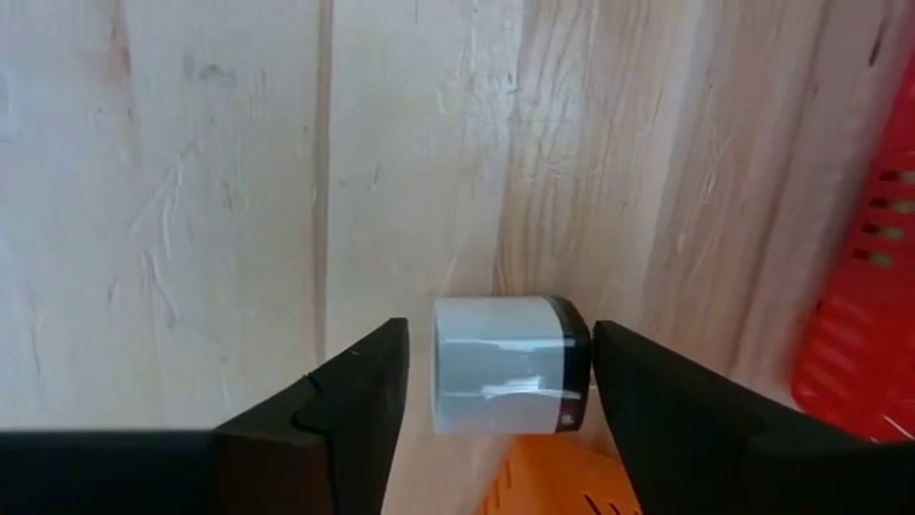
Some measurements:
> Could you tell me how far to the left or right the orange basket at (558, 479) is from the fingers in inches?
Right by 0.6 inches.
